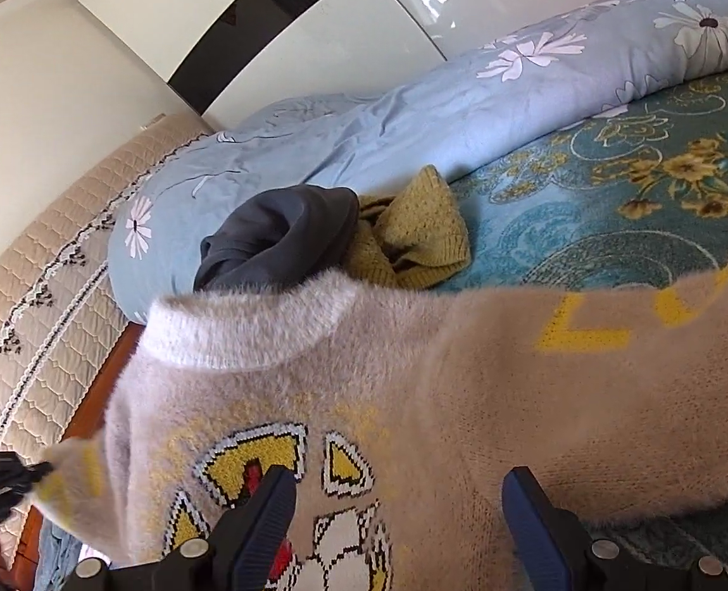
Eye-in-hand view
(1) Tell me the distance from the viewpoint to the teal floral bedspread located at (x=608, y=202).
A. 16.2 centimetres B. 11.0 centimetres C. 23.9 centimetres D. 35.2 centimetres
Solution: C.
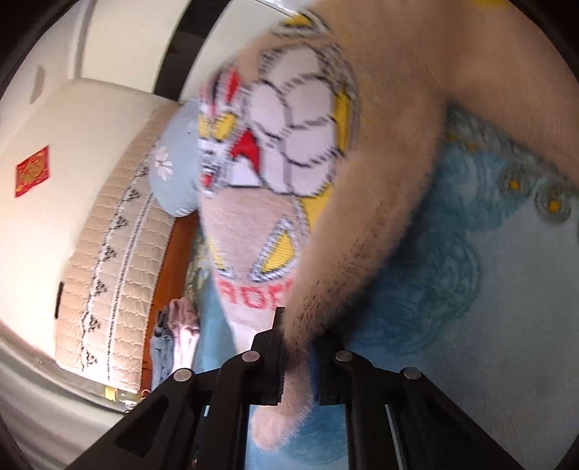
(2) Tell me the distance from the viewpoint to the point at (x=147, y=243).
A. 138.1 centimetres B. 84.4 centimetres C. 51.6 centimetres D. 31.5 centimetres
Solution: B.
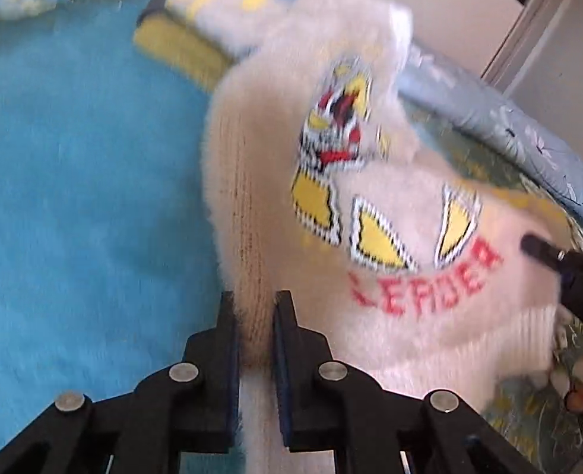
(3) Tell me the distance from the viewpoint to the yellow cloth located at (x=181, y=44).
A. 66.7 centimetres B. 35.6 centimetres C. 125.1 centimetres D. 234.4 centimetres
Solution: B.
